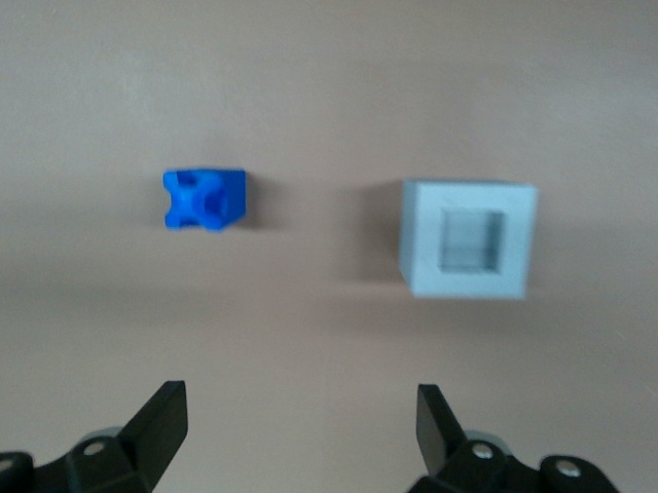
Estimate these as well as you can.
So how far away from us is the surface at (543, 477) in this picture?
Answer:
9.2 centimetres
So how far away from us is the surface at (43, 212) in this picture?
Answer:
38.5 centimetres
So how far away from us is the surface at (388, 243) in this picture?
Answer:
39.0 centimetres
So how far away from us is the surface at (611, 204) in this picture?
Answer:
38.1 centimetres
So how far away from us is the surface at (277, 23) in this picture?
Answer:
34.8 centimetres
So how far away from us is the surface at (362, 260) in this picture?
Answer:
39.4 centimetres
